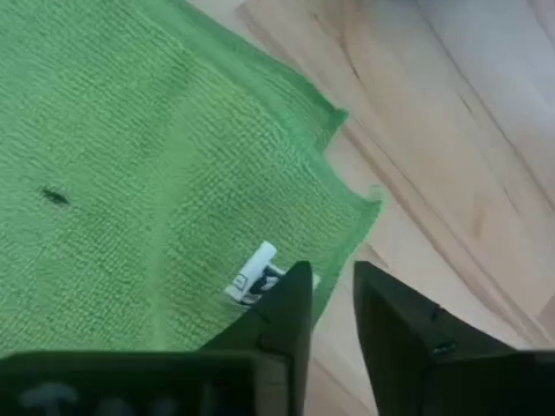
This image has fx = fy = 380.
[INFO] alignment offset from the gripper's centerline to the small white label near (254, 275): left 2.8cm; down 2.2cm
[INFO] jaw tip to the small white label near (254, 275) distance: 5.1cm
